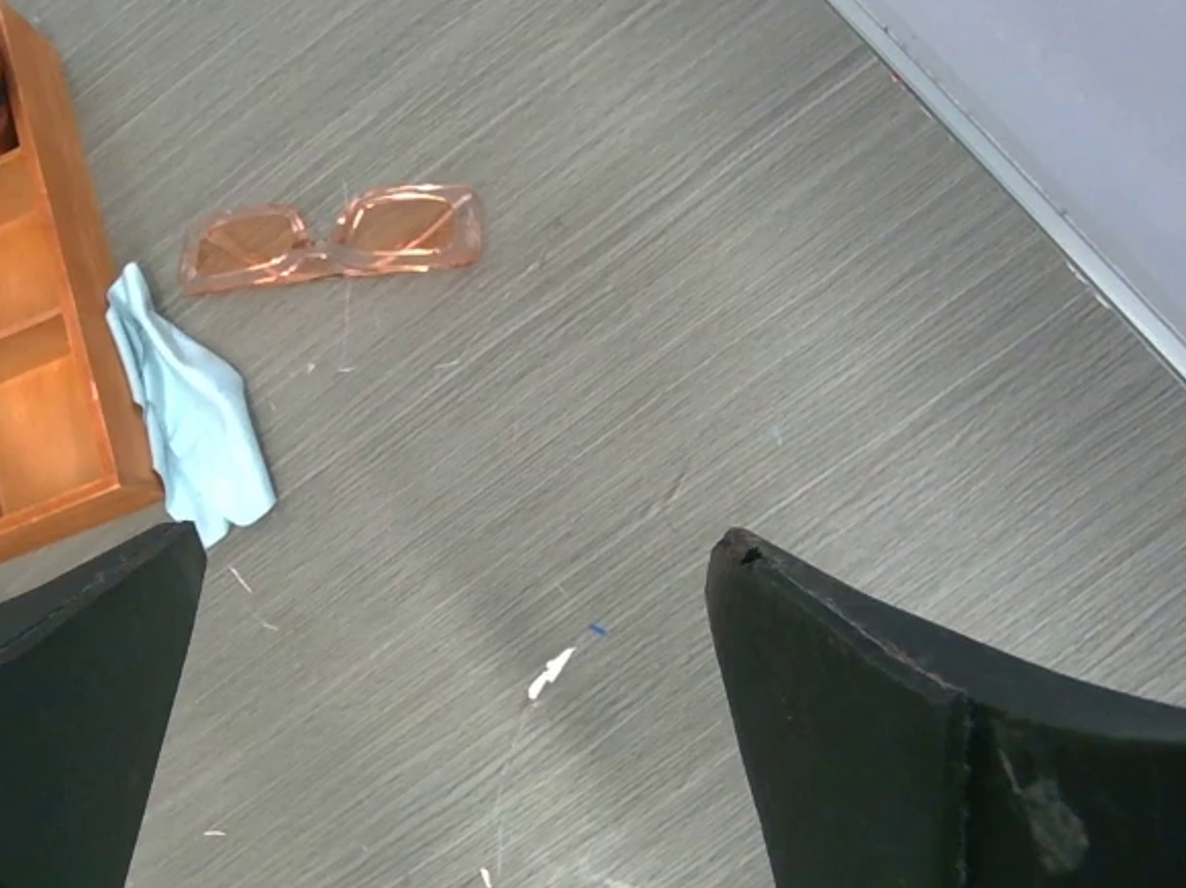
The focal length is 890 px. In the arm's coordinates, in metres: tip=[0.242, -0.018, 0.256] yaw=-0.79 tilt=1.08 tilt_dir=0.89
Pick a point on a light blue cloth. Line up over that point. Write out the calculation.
Light blue cloth: at (203, 421)
Where the gripper would land: (564, 588)
Gap right in the picture ≈ -0.167 m
Gap up in the picture ≈ 0.078 m
Picture right, in the arm's axes = (cos(yaw), sin(yaw)) = (cos(-0.79), sin(-0.79)) = (0.704, -0.710)
Picture up, in the arm's axes = (-sin(yaw), cos(yaw)) = (0.710, 0.704)
Move = gap right × picture right + gap up × picture up = -0.167 × (0.704, -0.710) + 0.078 × (0.710, 0.704) = (-0.062, 0.173) m
Goal = tip + move = (0.242, -0.018) + (-0.062, 0.173) = (0.180, 0.155) m
Distance to move = √((-0.062)² + 0.173²) = 0.184 m
Lined up to begin with (within 0.02 m)? 0.184 ≥ 0.02, so no
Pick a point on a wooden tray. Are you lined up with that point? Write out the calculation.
Wooden tray: at (92, 299)
Where the gripper would land: (564, 588)
Gap right in the picture ≈ -0.215 m
Gap up in the picture ≈ 0.134 m
Picture right, in the arm's axes = (cos(yaw), sin(yaw)) = (cos(-0.79), sin(-0.79)) = (0.704, -0.710)
Picture up, in the arm's axes = (-sin(yaw), cos(yaw)) = (0.710, 0.704)
Move = gap right × picture right + gap up × picture up = -0.215 × (0.704, -0.710) + 0.134 × (0.710, 0.704) = (-0.056, 0.247) m
Goal = tip + move = (0.242, -0.018) + (-0.056, 0.247) = (0.186, 0.229) m
Distance to move = √((-0.056)² + 0.247²) = 0.253 m
Lined up (within 0.02 m)? 0.253 ≥ 0.02, so no
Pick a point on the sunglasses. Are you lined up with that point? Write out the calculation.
Sunglasses: at (333, 241)
Where the gripper would land: (564, 588)
Gap right in the picture ≈ -0.105 m
Gap up in the picture ≈ 0.163 m
Picture right, in the arm's axes = (cos(yaw), sin(yaw)) = (cos(-0.79), sin(-0.79)) = (0.704, -0.710)
Picture up, in the arm's axes = (-sin(yaw), cos(yaw)) = (0.710, 0.704)
Move = gap right × picture right + gap up × picture up = -0.105 × (0.704, -0.710) + 0.163 × (0.710, 0.704) = (0.042, 0.189) m
Goal = tip + move = (0.242, -0.018) + (0.042, 0.189) = (0.284, 0.171) m
Distance to move = √(0.042² + 0.189²) = 0.194 m
Lined up (within 0.02 m)? 0.194 ≥ 0.02, so no
